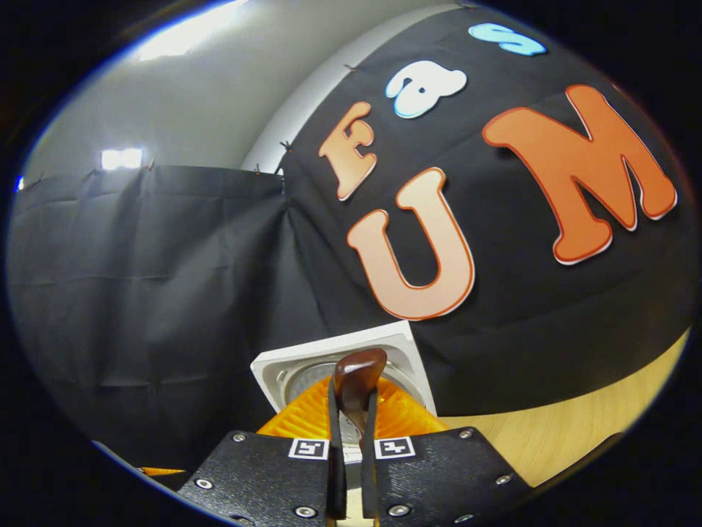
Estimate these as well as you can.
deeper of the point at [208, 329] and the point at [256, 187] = the point at [256, 187]
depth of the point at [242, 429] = 59.7 centimeters
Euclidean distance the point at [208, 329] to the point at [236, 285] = 21.9 centimeters
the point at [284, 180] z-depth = 101.4 centimeters
